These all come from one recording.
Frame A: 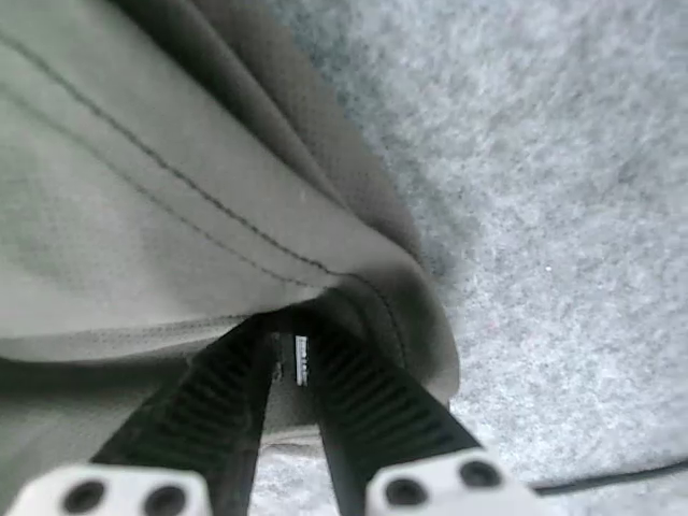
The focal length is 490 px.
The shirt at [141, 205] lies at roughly 10.0 cm from the camera.
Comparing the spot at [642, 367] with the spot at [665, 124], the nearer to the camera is the spot at [665, 124].
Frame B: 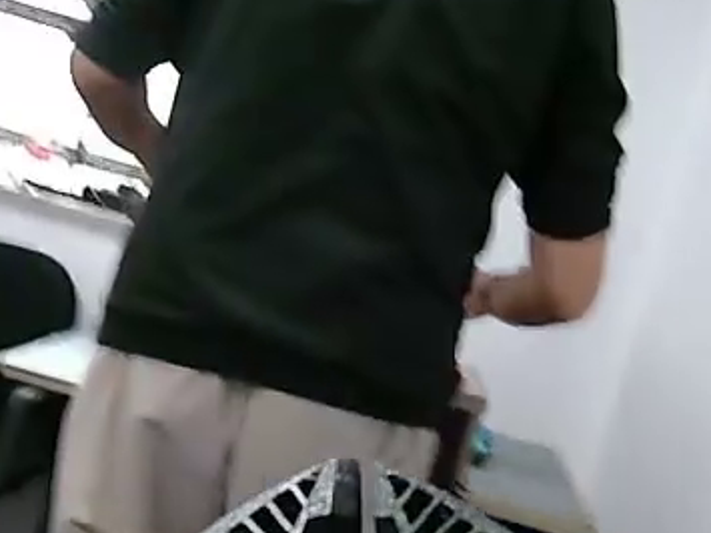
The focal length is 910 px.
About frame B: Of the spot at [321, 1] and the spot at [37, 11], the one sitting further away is the spot at [37, 11].
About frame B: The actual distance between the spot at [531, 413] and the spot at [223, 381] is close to 112.5 cm.
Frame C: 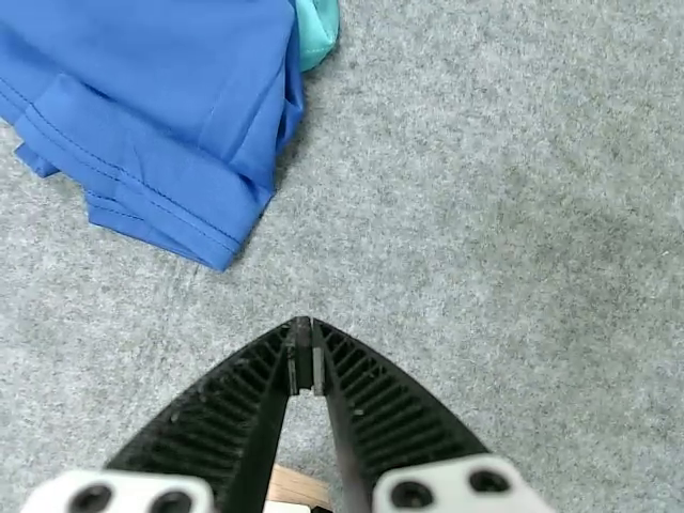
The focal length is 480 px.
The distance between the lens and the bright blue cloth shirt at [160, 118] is 22.0 cm.
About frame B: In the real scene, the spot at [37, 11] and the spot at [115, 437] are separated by 126.0 cm, point to point.
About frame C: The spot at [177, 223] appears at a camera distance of 24.0 cm.
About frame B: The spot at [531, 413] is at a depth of 169.0 cm.
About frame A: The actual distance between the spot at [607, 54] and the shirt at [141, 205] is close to 9.5 cm.
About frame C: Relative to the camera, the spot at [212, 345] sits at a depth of 26.6 cm.
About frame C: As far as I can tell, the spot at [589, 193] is 26.4 cm from the camera.
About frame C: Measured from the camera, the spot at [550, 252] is 26.8 cm away.
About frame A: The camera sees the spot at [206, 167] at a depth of 9.5 cm.
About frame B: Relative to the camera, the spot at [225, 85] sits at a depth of 68.1 cm.
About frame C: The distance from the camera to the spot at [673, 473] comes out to 28.6 cm.
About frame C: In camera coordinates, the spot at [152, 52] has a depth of 21.0 cm.
